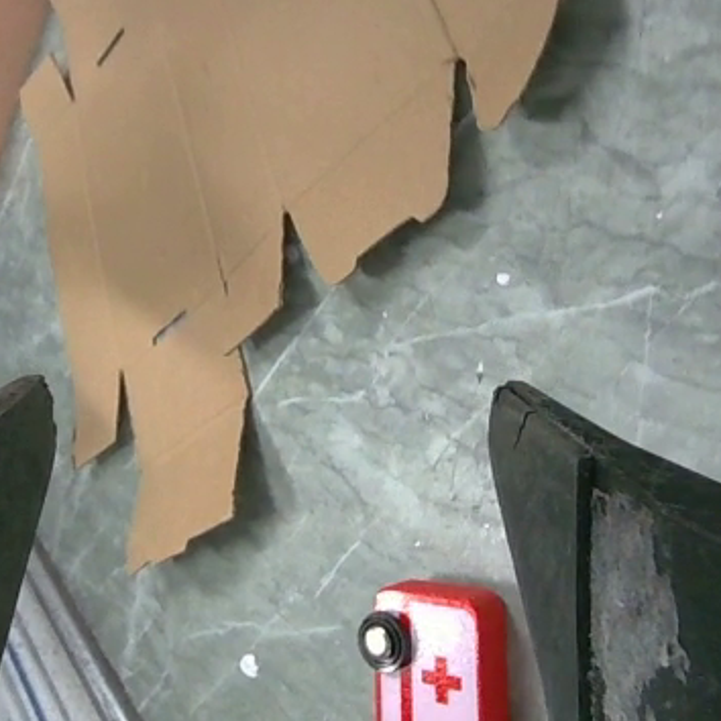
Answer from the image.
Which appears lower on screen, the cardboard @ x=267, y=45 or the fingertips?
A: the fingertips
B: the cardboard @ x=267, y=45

A

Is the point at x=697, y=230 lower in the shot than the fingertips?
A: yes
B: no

B

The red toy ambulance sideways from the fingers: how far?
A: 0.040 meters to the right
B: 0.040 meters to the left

A

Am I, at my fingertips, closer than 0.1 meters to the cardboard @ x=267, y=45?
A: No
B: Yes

A

